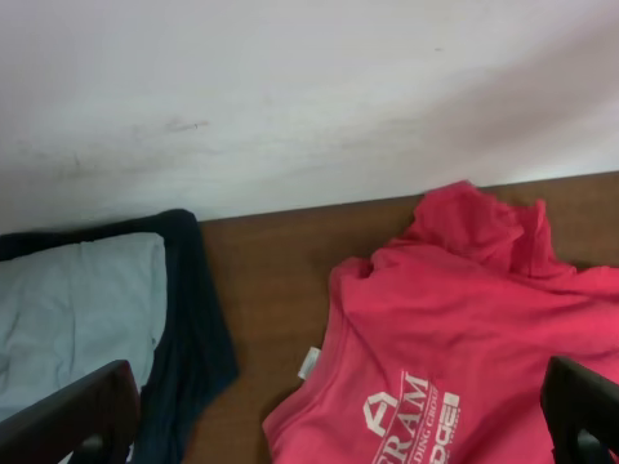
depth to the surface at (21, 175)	41.9 centimeters
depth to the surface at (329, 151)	43.0 centimeters
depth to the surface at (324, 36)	30.6 centimeters
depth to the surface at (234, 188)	47.5 centimeters
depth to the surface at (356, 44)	31.4 centimeters
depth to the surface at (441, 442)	39.4 centimeters
